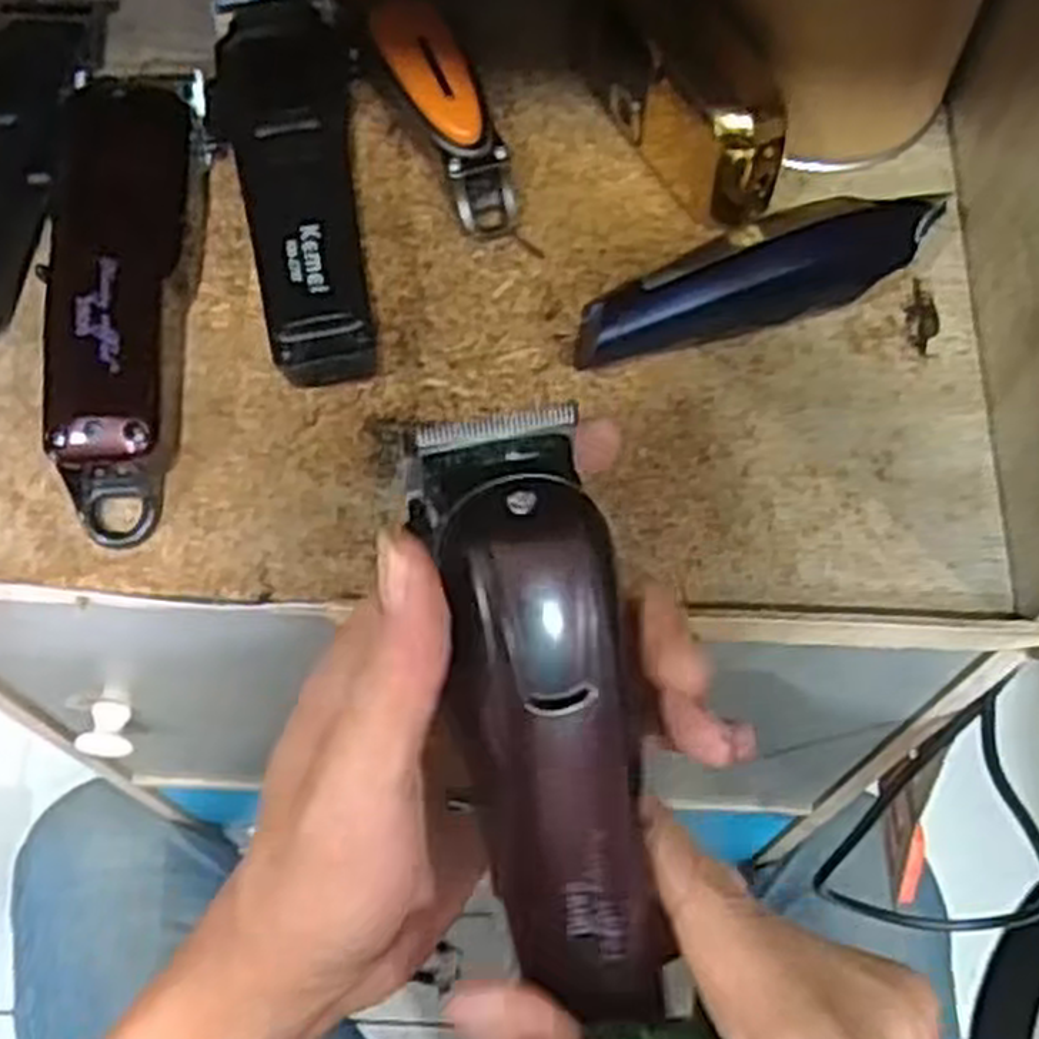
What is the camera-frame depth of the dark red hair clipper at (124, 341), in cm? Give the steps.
Edge pixels: (142, 77), (95, 544)
True size parallel to the image plane ≈ 15.8 cm
Apparent size = √((142 − 95)² + (544 − 77)²) = 469 px
Focal length ≈ 1140 px
Depth = focal length × true size ÷ apparent size = 1140 × 15.8 ÷ 469 = 38.4 cm
